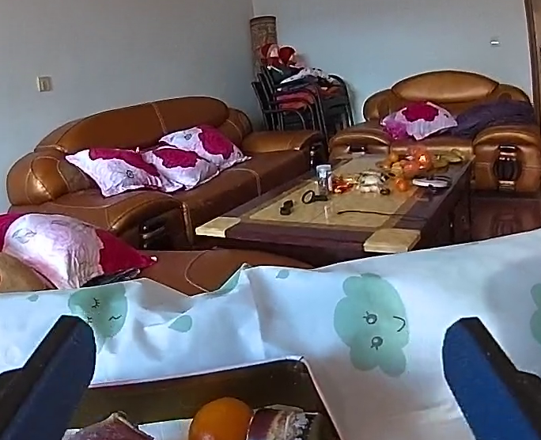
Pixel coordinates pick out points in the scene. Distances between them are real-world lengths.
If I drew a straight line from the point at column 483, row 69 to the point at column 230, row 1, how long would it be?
My estimate is 2.39 m.
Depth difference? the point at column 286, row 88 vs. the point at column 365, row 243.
Estimated 2.67 m.
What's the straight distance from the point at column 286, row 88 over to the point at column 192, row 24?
Around 0.98 m.
